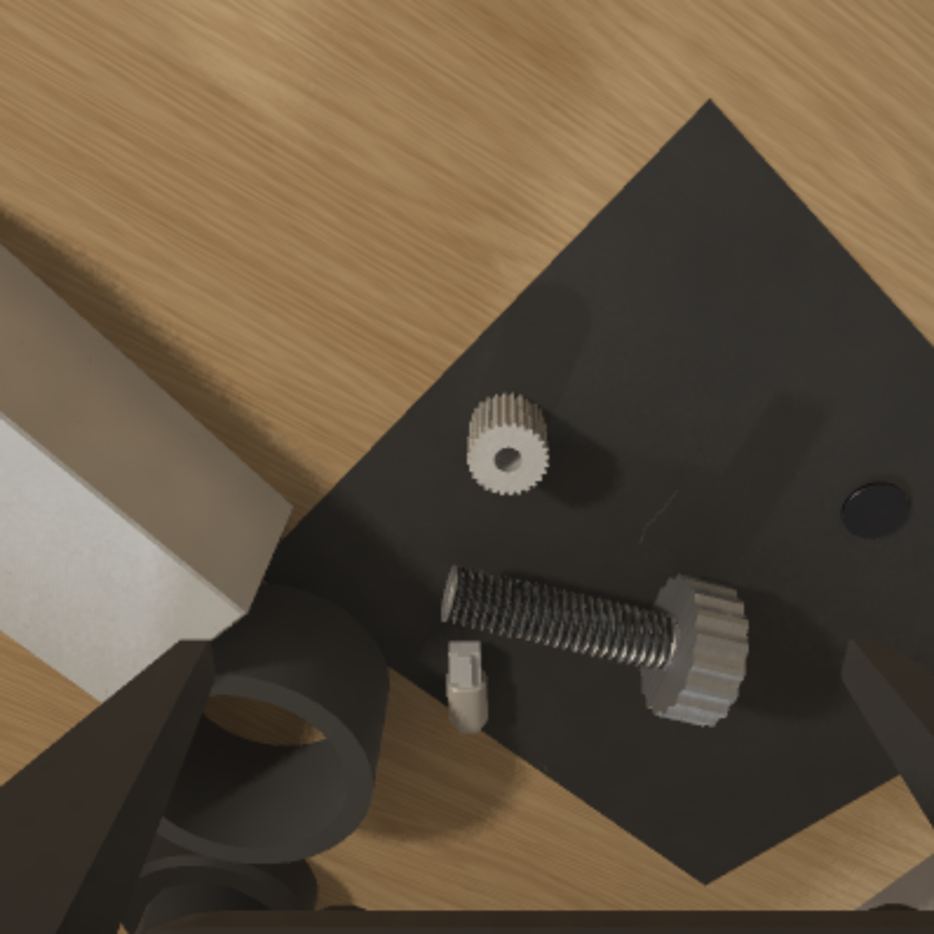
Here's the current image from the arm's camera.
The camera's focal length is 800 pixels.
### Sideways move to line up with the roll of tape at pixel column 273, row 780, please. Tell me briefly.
Should be 8.4 centimeters left.

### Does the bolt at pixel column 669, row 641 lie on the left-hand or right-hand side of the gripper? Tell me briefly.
right

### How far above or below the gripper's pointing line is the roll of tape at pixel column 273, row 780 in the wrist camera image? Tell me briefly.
Just 18.0 centimeters down.

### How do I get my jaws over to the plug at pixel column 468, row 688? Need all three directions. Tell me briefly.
Should be 0.6 centimeters left, 13.2 centimeters down and 15.2 centimeters forward.

